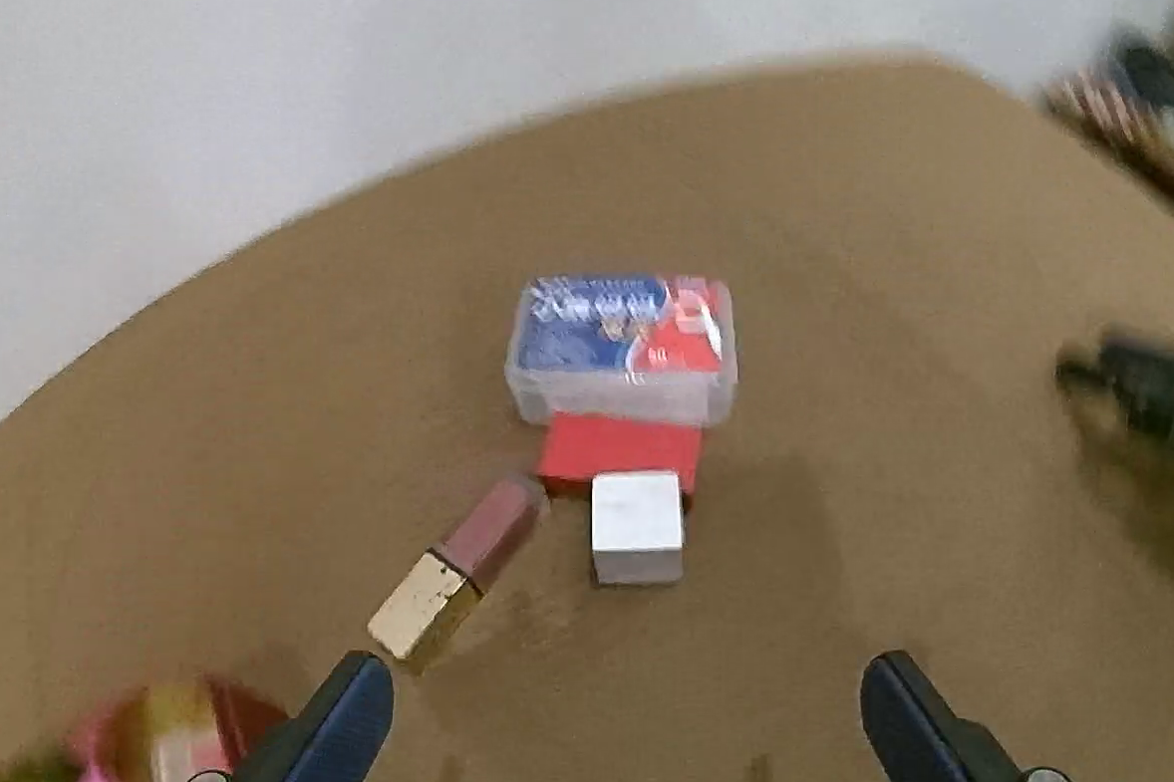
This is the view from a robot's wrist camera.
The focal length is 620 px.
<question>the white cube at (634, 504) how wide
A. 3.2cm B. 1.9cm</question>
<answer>A</answer>
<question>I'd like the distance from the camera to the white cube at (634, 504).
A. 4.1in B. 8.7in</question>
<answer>B</answer>
